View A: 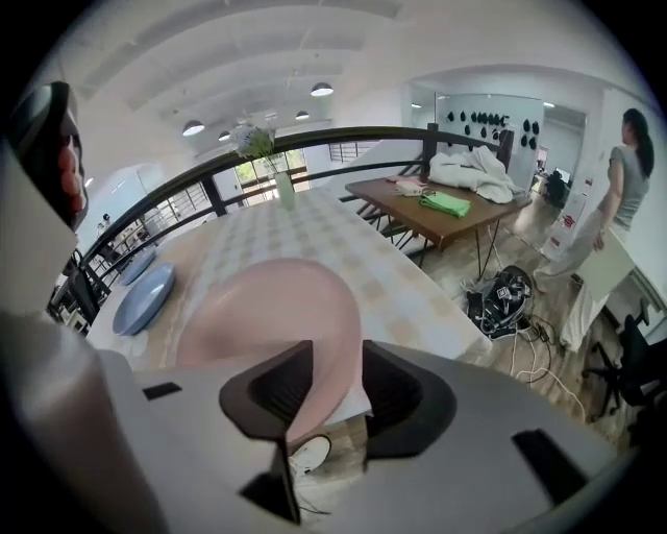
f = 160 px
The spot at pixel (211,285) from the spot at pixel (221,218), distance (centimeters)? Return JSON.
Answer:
{"estimate_cm": 50.5}
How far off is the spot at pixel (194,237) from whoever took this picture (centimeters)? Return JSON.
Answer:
{"estimate_cm": 51.6}
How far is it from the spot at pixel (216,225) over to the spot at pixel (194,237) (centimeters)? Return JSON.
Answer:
{"estimate_cm": 10.7}
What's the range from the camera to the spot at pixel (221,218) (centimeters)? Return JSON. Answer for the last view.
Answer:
{"estimate_cm": 62.0}
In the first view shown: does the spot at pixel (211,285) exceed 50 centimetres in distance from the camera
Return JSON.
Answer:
{"estimate": false}
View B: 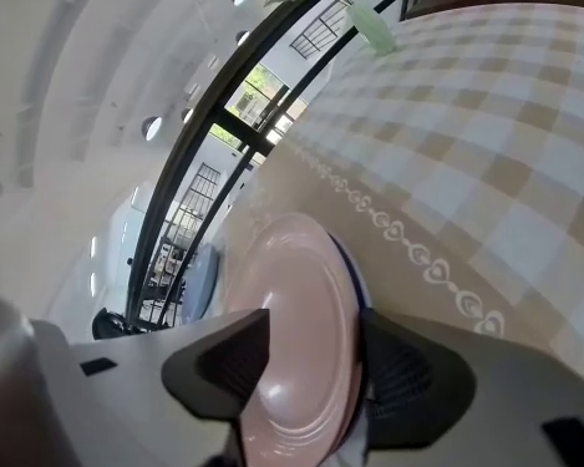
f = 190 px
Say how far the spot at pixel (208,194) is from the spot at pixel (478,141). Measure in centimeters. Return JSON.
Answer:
{"estimate_cm": 662.3}
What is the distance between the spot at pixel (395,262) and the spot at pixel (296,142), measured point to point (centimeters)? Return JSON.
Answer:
{"estimate_cm": 36.6}
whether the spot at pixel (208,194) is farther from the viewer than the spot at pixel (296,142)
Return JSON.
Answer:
{"estimate": true}
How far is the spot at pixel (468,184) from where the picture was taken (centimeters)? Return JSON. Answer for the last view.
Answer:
{"estimate_cm": 10.5}
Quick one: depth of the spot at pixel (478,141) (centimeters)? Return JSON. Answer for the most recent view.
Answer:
{"estimate_cm": 10.3}
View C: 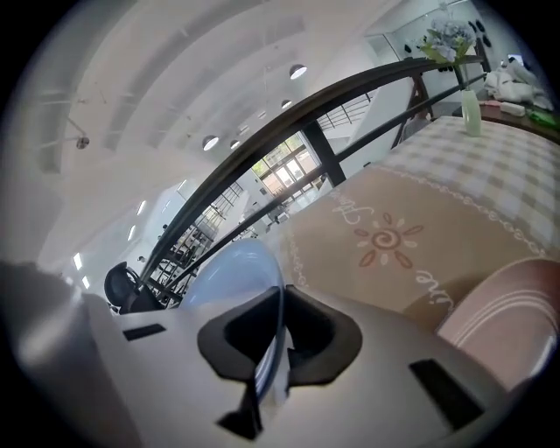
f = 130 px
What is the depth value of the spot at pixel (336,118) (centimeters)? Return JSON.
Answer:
{"estimate_cm": 463.0}
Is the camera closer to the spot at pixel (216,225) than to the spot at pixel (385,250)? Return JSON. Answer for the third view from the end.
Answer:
{"estimate": false}
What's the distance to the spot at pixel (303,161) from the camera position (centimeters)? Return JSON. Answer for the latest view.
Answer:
{"estimate_cm": 739.7}
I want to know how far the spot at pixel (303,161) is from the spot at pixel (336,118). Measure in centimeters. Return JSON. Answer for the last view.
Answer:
{"estimate_cm": 310.8}
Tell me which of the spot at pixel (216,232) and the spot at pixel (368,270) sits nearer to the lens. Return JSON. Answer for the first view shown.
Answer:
{"estimate": "spot at pixel (368,270)"}
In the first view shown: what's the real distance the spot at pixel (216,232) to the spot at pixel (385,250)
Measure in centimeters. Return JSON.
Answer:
{"estimate_cm": 58.3}
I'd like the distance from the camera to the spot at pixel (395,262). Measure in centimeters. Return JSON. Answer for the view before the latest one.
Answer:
{"estimate_cm": 13.9}
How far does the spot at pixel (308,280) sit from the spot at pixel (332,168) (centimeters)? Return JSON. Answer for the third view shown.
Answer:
{"estimate_cm": 41.4}
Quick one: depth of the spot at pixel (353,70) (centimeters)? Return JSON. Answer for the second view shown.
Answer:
{"estimate_cm": 35.1}
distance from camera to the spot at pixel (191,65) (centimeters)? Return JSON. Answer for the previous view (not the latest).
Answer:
{"estimate_cm": 404.5}
